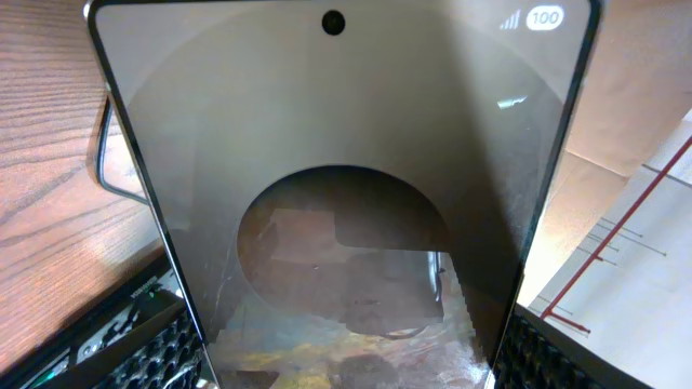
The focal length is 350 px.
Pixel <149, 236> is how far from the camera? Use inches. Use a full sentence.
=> In camera coordinates, pixel <149, 236> has a depth of 18 in.
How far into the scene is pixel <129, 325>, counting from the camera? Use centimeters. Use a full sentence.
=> From the viewpoint of this photo, pixel <129, 325> is 43 cm away.
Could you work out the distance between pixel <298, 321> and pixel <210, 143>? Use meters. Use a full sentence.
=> The vector from pixel <298, 321> to pixel <210, 143> has a length of 0.05 m.
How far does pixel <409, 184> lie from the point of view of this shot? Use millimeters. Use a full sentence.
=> Measured from the camera, pixel <409, 184> is 66 mm away.
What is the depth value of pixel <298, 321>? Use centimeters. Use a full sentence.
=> The distance between the lens and pixel <298, 321> is 9 cm.
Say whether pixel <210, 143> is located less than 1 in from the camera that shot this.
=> no
